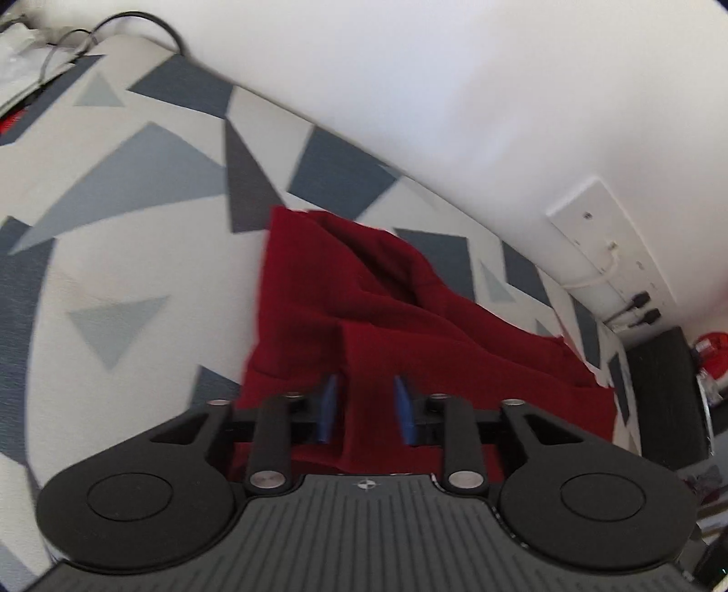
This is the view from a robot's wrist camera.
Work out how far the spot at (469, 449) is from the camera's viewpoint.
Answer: 2.8 inches
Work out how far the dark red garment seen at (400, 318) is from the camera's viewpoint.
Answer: 8.2 inches
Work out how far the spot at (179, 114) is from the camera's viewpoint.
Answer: 8.8 inches
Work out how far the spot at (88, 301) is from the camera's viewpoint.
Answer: 5.3 inches
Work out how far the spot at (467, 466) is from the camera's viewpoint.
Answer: 2.5 inches
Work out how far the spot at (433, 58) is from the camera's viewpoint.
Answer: 9.3 inches
